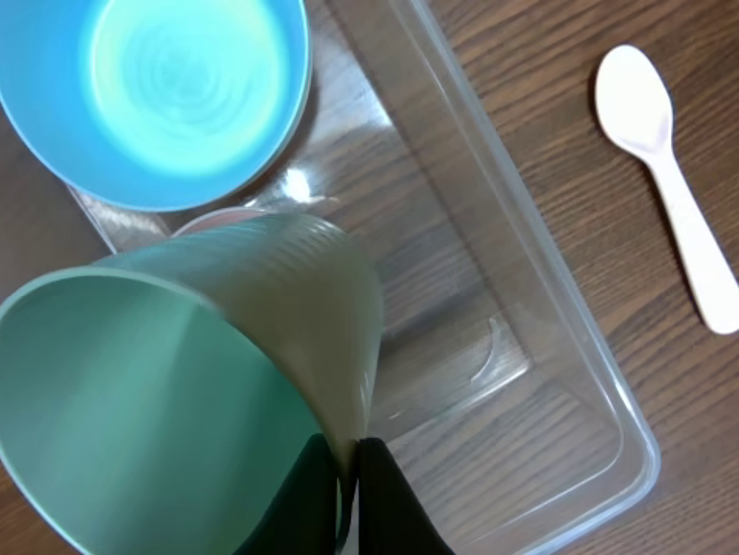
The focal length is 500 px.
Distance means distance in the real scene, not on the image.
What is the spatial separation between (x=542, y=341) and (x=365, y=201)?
4.82 inches

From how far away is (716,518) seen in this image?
301 mm

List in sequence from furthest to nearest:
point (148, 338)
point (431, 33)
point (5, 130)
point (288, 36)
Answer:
point (5, 130), point (288, 36), point (431, 33), point (148, 338)

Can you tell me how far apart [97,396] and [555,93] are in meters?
0.24

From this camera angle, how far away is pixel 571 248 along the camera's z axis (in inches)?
10.47

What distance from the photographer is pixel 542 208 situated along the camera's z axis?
26.1 cm

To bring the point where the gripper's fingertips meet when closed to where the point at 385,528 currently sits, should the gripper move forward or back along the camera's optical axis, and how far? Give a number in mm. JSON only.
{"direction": "back", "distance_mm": 34}

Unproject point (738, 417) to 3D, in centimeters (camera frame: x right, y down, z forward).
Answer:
(20.8, 7.9, 28.8)

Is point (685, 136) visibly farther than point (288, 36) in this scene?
Yes

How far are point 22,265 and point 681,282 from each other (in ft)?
1.16

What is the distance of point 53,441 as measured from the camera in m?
0.10

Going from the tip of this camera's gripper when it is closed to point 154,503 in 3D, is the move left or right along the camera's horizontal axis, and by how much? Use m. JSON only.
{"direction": "left", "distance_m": 0.042}

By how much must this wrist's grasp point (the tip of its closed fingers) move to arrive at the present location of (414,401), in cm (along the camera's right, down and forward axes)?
(3.0, 3.5, 18.5)

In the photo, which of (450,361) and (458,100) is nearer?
(458,100)

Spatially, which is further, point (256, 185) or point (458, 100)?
point (256, 185)

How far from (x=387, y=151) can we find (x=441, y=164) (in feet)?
0.09

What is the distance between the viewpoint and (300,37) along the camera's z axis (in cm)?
18.6

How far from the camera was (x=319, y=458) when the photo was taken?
0.08 meters

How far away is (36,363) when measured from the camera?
0.09 metres

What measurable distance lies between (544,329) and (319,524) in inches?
9.21

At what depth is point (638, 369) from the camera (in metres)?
0.28

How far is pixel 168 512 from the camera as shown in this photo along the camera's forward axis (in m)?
0.10

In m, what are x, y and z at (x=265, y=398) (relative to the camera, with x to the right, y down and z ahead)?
(-0.029, 0.033, 0.137)

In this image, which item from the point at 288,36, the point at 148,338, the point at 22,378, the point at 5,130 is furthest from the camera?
the point at 5,130

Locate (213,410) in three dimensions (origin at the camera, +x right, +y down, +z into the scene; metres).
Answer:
(-0.041, 0.035, 0.130)

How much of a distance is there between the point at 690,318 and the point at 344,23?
9.37 inches

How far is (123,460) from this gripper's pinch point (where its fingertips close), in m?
0.05
